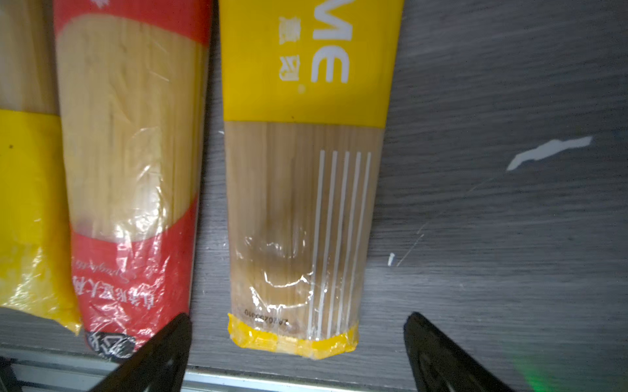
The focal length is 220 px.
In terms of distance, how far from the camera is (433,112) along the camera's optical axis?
0.366 ft

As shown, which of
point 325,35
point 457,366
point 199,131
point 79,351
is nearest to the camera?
point 457,366

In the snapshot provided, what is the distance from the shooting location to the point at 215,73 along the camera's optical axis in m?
0.130

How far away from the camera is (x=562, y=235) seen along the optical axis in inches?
4.48

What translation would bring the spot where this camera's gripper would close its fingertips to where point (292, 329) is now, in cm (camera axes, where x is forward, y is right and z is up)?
(2.9, -0.4, -1.8)

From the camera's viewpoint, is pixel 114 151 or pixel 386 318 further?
pixel 386 318

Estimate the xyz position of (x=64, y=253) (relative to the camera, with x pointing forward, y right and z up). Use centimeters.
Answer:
(16.3, -17.5, -3.8)

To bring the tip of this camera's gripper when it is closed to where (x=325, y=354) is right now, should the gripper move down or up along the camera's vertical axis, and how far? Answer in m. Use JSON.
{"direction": "down", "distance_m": 0.033}

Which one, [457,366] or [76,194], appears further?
[76,194]

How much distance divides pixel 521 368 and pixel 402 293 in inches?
3.29

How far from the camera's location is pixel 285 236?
0.375ft

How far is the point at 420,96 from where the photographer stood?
0.364 ft

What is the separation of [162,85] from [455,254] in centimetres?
18.3

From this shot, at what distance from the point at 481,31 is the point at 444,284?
12.4 cm

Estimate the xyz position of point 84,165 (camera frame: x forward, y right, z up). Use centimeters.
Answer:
(12.6, -12.4, 1.8)

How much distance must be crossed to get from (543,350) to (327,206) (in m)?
0.156

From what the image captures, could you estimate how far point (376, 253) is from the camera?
0.445ft

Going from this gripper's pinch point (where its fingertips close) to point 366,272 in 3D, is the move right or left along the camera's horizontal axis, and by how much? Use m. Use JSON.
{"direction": "right", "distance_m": 0.043}

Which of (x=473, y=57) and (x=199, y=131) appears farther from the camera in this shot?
(x=199, y=131)

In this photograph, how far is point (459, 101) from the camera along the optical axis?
0.108 metres

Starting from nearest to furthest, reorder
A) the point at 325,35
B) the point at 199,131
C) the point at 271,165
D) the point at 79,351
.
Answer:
the point at 325,35
the point at 271,165
the point at 199,131
the point at 79,351

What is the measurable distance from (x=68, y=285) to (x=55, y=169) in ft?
0.277

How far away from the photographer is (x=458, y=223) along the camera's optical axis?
122 mm

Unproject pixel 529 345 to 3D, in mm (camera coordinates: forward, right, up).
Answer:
(131, 137, -82)

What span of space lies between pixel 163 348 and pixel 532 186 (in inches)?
6.92

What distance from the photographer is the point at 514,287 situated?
125 millimetres

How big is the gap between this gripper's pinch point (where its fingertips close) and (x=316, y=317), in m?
0.030
